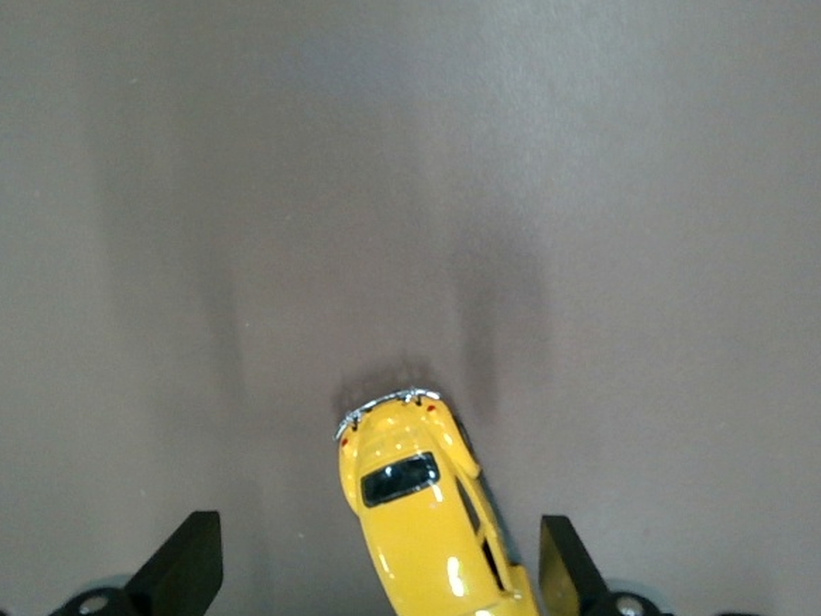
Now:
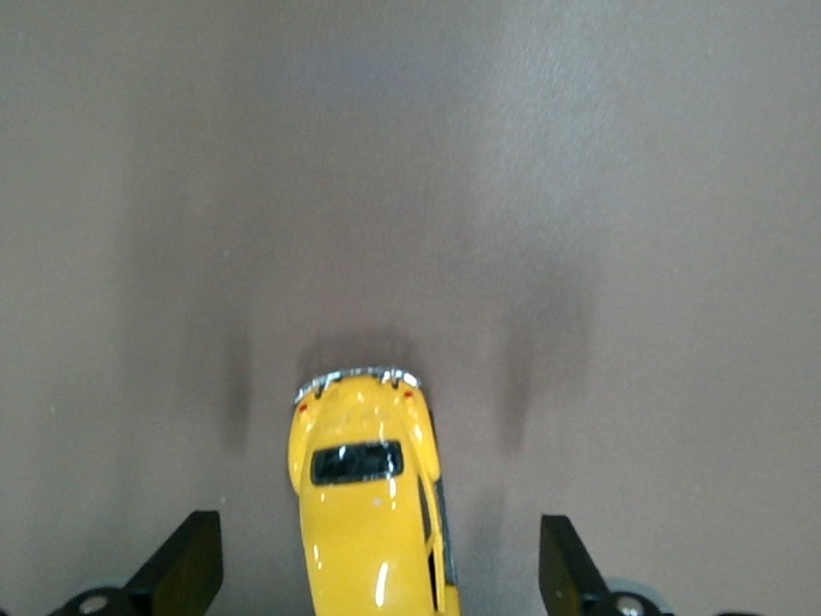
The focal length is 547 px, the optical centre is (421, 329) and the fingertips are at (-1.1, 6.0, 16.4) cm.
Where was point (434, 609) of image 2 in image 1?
[500, 590]
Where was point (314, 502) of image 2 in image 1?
[372, 521]
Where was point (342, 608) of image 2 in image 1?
[420, 607]
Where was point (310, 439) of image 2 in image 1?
[356, 467]
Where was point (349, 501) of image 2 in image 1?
[401, 513]
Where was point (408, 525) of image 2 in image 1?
[455, 523]
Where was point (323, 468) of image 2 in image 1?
[374, 490]
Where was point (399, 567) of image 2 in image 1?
[457, 560]
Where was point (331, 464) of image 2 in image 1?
[381, 484]
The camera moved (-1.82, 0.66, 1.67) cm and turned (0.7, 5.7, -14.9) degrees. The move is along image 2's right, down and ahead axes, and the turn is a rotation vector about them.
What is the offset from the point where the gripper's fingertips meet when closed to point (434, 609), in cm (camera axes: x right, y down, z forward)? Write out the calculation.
Same point in image 1: (500, 590)
Lens distortion: small
Corrected for the turn = (500, 590) rotated by (-0.7, -5.7, 14.9) degrees = (375, 602)
Shift in x = 375 − 434 = -59 px
Pixels from centre = 375 − 421 = -46 px
Depth = (focal length × move right − pixels from centre × move ahead) / shift = (547 × (-1.82) − (-46) × 1.67) / (-59) = (-995.54 − (-76.82)) / (-59) = -918.72 / (-59) = 15.6 cm
Right of the camera = (x − centre x) × depth / focal length = (434 − 421) × 15.6 / 547 = 0.4 cm
Down from the camera = (y − centre y) × depth / focal length = (609 − 329) × 15.6 / 547 = 8.0 cm
Offset = (right, down, depth) − fingertips = (0.4, 8.0, 15.6) − (-1.1, 6.0, 16.4) = (1.5, 2.0, -0.8) cm
Between the fingers? no
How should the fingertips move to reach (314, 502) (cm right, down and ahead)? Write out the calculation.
Same point in image 1: (372, 521)
Lens distortion: small
Corrected for the turn = (372, 521) rotated by (-0.7, -5.7, 14.9) degrees = (267, 505)
Shift in x = 267 − 314 = -47 px
Pixels from centre = 267 − 421 = -154 px
Depth = (focal length × move right − pixels from centre × move ahead) / shift = (547 × (-1.82) − (-154) × 1.67) / (-47) = (-995.54 − (-257.18)) / (-47) = -738.36 / (-47) = 15.7 cm
Right of the camera = (x − centre x) × depth / focal length = (314 − 421) × 15.7 / 547 = -3.1 cm
Down from the camera = (y − centre y) × depth / focal length = (502 − 329) × 15.7 / 547 = 5.0 cm
Offset = (right, down, depth) − fingertips = (-3.1, 5.0, 15.7) − (-1.1, 6.0, 16.4) = (-2.0, -1.0, -0.7) cm
Between the fingers? maybe
